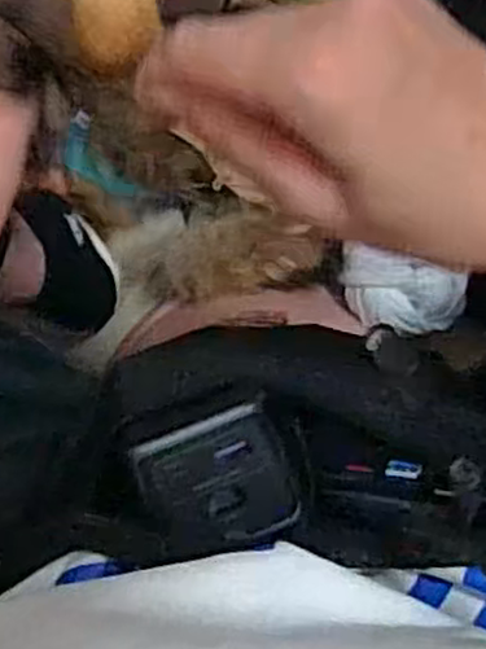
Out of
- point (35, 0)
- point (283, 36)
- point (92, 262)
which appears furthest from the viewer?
point (92, 262)

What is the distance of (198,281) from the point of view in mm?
630

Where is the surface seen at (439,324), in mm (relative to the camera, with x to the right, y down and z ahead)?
(137, -1, 641)

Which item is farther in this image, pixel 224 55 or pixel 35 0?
pixel 35 0

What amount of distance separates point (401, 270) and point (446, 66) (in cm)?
39.3

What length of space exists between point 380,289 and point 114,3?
0.37 meters

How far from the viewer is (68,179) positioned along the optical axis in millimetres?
603

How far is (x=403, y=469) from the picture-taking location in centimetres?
33.7

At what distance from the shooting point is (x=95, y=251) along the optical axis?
2.061ft

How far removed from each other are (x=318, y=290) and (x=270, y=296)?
3.5cm

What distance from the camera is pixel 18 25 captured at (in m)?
0.28

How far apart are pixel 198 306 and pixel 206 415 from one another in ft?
1.13

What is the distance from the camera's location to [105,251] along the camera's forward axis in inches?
25.27

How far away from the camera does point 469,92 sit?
0.758 feet

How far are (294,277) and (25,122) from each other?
35.7 cm

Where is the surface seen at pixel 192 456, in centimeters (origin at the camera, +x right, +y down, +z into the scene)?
(-1.7, 4.3, 30.5)

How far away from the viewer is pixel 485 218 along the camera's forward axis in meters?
0.24

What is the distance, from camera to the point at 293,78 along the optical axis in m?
0.22

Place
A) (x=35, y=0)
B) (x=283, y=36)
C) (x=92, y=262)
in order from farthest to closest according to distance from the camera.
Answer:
(x=92, y=262) > (x=35, y=0) > (x=283, y=36)

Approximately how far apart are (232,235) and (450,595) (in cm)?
34.6

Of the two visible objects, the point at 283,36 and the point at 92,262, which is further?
the point at 92,262

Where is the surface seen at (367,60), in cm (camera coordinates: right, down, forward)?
(3.1, -6.5, 22.0)

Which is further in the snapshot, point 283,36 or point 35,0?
point 35,0
